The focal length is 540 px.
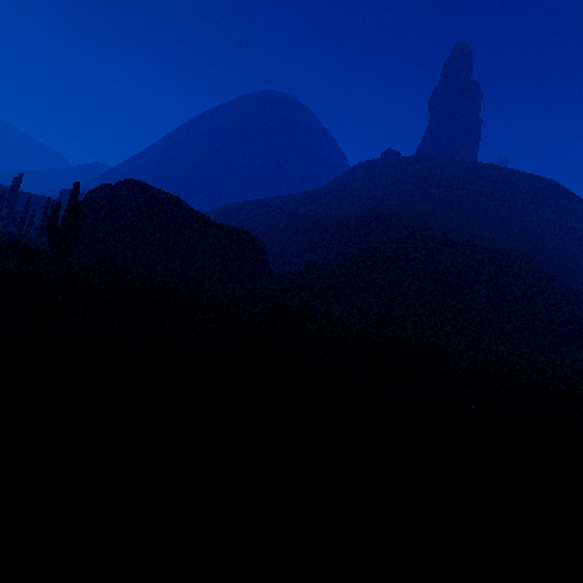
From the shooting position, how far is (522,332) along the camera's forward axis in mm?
28631

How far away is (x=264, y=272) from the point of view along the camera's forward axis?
32.4 metres

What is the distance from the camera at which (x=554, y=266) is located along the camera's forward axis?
52.0m

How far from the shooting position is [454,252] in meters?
35.8

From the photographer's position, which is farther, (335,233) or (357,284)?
(335,233)

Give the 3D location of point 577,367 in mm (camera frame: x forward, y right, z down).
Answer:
(22371, 12434, 3418)

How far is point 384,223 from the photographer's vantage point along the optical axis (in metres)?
46.5

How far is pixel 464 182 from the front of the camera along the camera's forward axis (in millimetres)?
69310

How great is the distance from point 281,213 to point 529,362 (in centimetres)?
5022

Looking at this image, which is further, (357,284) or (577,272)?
(577,272)

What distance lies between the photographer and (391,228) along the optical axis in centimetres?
4459

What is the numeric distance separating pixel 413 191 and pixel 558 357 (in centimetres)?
4174

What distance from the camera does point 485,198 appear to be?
6494 cm

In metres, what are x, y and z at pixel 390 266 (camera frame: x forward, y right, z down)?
(33.29, 6.09, -1.57)

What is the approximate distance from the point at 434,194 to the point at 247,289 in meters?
43.5

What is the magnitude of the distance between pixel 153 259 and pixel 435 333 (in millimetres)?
15351

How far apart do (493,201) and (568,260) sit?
14548 mm

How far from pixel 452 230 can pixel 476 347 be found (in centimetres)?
3111

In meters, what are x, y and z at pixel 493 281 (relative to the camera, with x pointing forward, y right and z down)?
(33.94, 13.11, -0.61)

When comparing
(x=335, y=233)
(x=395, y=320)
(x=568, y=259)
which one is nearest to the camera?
(x=395, y=320)

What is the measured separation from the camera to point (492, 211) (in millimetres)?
60411

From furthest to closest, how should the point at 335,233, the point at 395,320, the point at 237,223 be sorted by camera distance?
the point at 237,223, the point at 335,233, the point at 395,320

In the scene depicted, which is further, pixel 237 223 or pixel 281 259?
pixel 237 223
